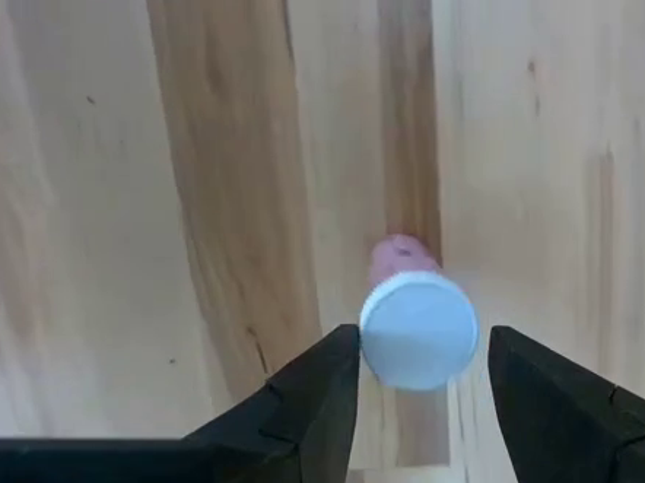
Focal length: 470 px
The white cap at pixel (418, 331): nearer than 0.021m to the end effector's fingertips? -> yes
